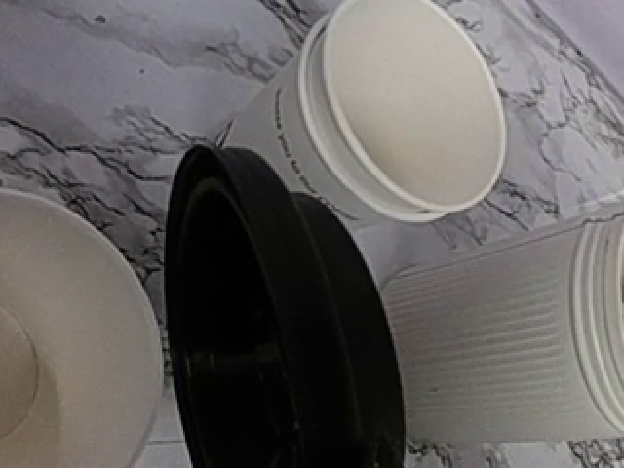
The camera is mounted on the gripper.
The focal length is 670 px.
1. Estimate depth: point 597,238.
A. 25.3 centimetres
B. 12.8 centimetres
A
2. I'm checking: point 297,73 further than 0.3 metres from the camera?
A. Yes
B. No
B
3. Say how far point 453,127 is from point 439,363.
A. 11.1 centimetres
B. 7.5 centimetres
A
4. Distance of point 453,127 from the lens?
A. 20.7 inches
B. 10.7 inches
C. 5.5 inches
B
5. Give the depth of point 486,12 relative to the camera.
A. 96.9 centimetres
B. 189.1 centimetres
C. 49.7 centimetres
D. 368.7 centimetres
C
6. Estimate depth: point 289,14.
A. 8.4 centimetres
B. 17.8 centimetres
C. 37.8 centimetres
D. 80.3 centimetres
C
